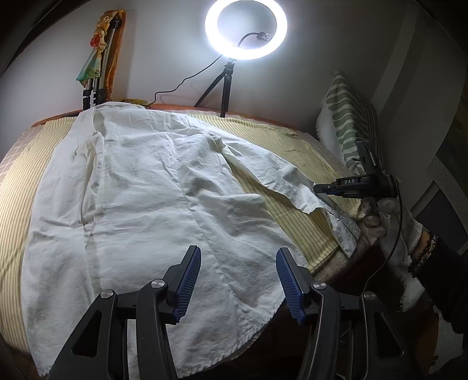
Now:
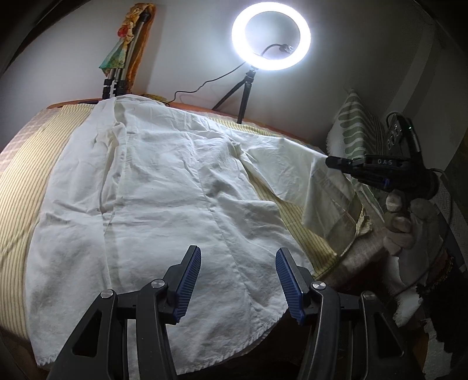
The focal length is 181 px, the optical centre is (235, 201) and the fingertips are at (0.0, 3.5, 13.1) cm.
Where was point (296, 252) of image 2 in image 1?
[287, 246]
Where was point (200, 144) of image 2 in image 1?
[179, 142]
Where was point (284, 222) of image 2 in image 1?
[272, 214]
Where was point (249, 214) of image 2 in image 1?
[232, 209]
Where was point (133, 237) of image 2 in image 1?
[114, 245]
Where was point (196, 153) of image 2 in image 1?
[176, 152]
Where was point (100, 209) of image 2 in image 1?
[82, 221]
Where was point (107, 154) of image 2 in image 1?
[86, 165]
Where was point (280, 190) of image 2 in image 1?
[266, 180]
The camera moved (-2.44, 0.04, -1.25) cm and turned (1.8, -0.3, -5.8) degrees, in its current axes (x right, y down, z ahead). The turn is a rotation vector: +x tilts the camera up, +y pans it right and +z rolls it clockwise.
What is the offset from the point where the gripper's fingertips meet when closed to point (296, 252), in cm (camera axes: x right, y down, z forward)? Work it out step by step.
In image 1: (287, 246)
Lens distortion: too large to triangulate
Depth by eye ≈ 24.8 cm
Right of the camera ≈ 8.9 cm
Down from the camera ≈ 7.5 cm
Offset = (right, down, depth) − fingertips = (8.9, 7.5, 24.8) − (0.0, 3.5, 13.1) = (8.9, 4.0, 11.7) cm
Between the fingers? no
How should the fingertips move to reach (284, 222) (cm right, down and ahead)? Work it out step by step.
In image 1: (272, 214)
Lens distortion: small
Corrected for the turn = (272, 214) rotated by (-1.8, 0.3, 5.8) degrees = (271, 223)
Disparity in x = 271 − 284 = -13 px
Pixels from centre = 271 − 235 = 36 px
Depth = (focal length × move right − pixels from centre × move ahead) / disparity = (181 × (-2.44) − 36 × (-1.25)) / (-13) = (-441.64 − (-45)) / (-13) = -396.64 / (-13) = 30.5 cm
Right of the camera ≈ 8.4 cm
Down from the camera ≈ 3.6 cm
Offset = (right, down, depth) − fingertips = (8.4, 3.6, 30.5) − (0.0, 3.5, 13.1) = (8.4, 0.1, 17.4) cm
Between the fingers? no
